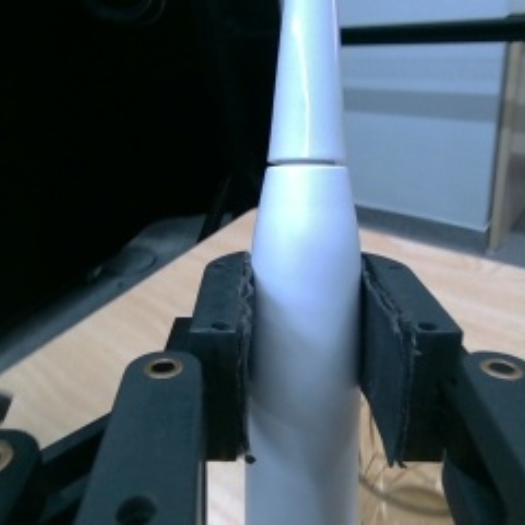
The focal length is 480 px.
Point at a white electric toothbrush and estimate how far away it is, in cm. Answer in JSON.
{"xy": [302, 405], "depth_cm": 9.3}
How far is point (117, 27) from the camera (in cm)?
131.6
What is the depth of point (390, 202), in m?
1.631
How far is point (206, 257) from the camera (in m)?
0.549
